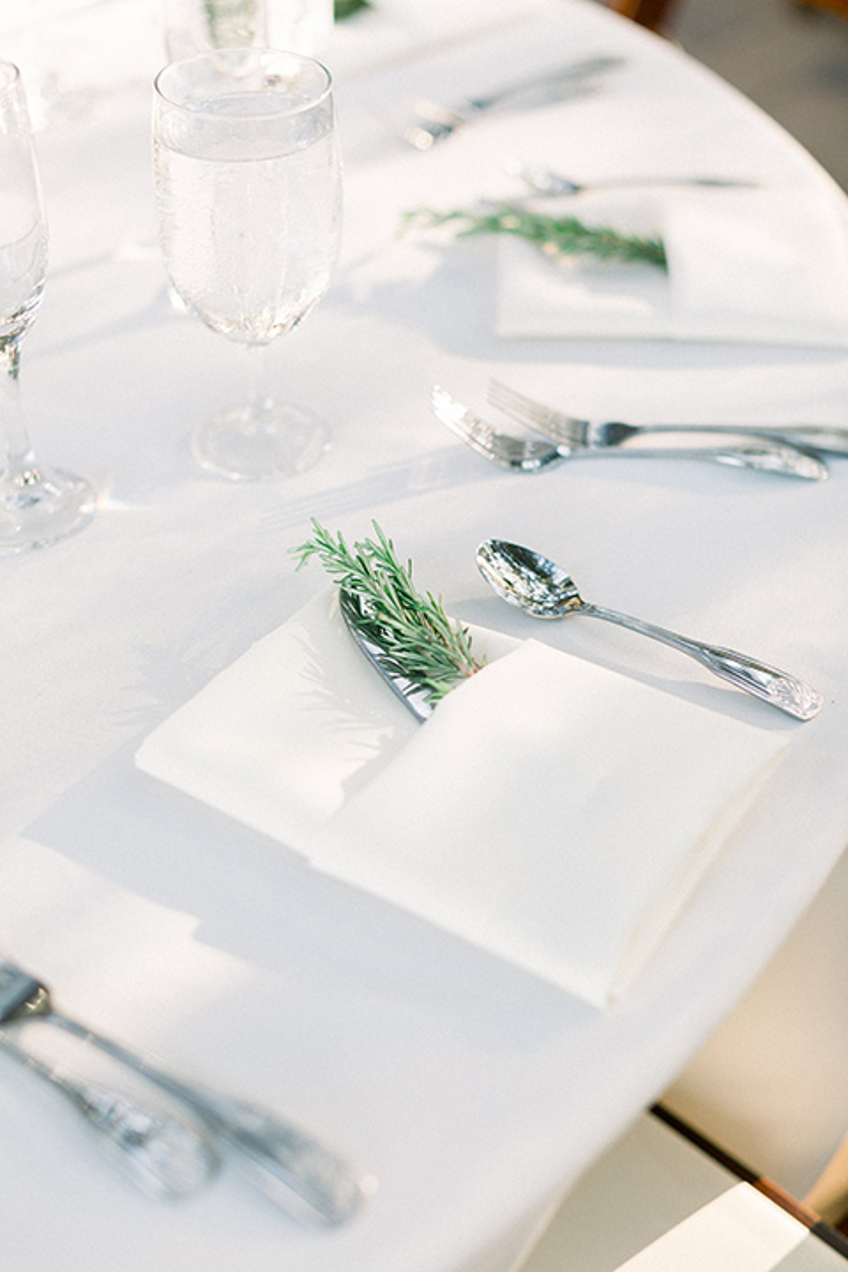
the silver fork at column 575, row 449 camera distance: 83 cm
more remote of the folded white napkin at column 477, row 794 and the green rosemary sprig on napkin at column 546, row 232: the green rosemary sprig on napkin
the spot at column 502, row 965 depth: 62 cm
the clear drinking glass at column 249, row 228 camera distance: 75 cm
the spot at column 424, row 188 z-depth: 103 cm
